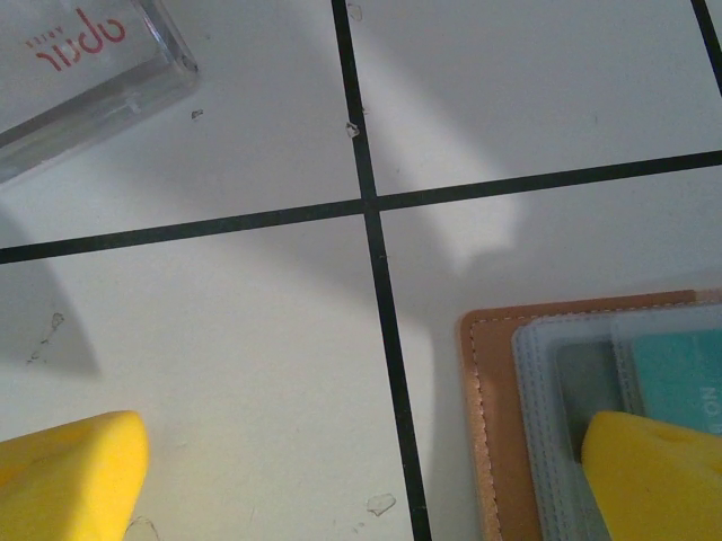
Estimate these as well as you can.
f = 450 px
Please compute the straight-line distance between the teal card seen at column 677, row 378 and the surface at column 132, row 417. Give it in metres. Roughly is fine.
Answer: roughly 0.11 metres
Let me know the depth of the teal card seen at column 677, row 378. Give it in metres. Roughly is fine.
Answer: roughly 0.09 metres
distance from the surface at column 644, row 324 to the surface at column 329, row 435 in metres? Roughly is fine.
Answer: roughly 0.08 metres
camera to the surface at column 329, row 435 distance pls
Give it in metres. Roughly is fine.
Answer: roughly 0.10 metres
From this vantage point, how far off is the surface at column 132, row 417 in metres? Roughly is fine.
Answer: roughly 0.09 metres
